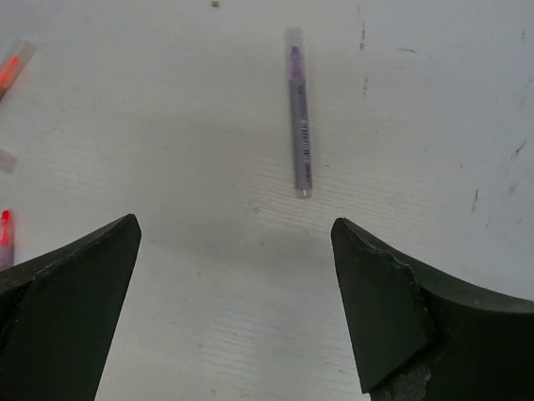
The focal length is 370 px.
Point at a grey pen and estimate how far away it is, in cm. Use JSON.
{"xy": [297, 76], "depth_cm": 25.9}
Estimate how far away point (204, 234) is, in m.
0.257
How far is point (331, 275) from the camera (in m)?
0.244
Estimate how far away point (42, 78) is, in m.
0.287
